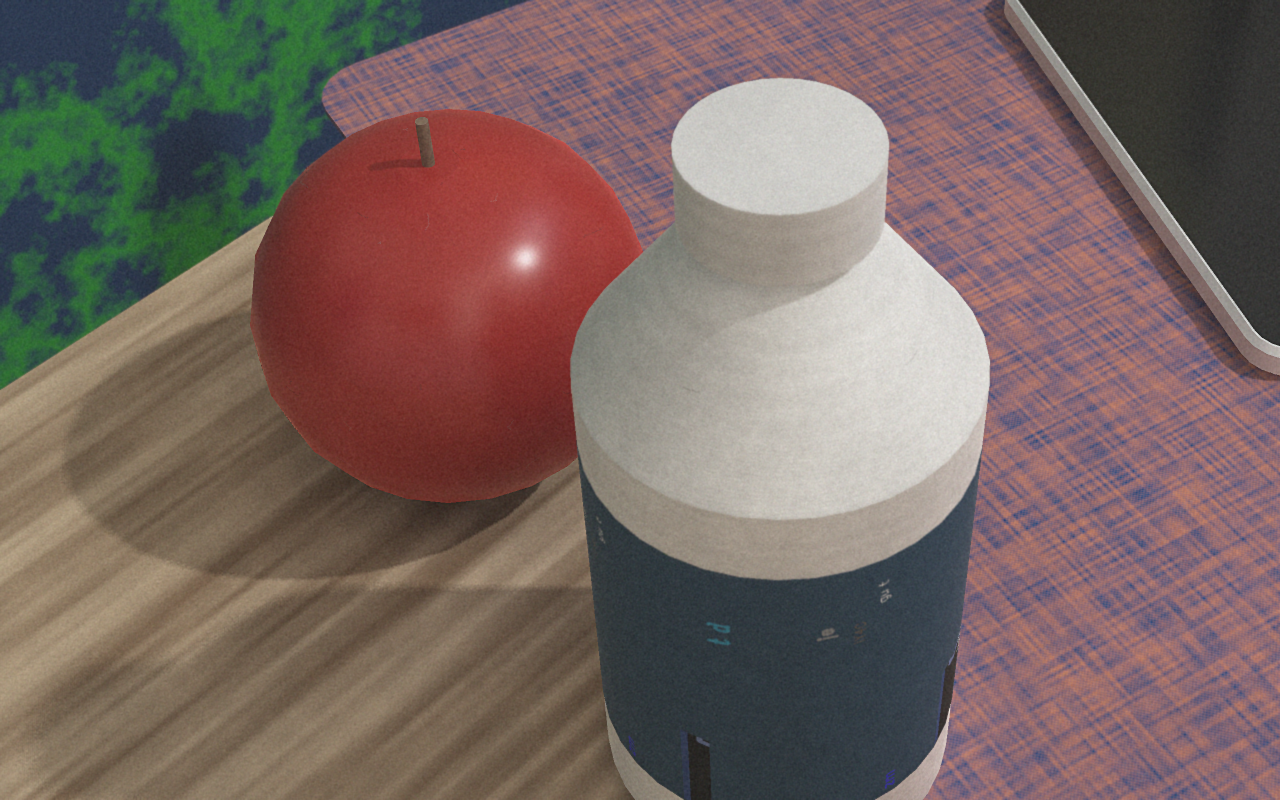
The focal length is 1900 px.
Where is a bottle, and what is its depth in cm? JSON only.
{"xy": [779, 468], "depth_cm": 26.9}
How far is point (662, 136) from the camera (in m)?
0.486
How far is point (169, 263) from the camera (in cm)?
76.5
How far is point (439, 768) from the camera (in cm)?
36.0
